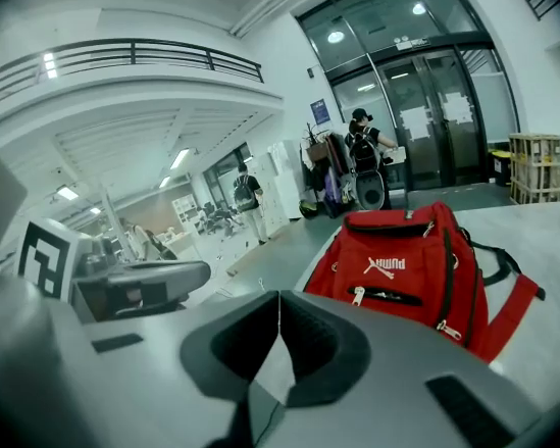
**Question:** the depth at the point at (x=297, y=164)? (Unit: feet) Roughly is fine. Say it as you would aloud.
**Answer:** Ten feet.

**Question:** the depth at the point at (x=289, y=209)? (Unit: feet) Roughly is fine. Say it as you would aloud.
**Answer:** Eleven feet.

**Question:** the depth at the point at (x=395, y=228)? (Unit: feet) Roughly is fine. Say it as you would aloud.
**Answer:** One foot.

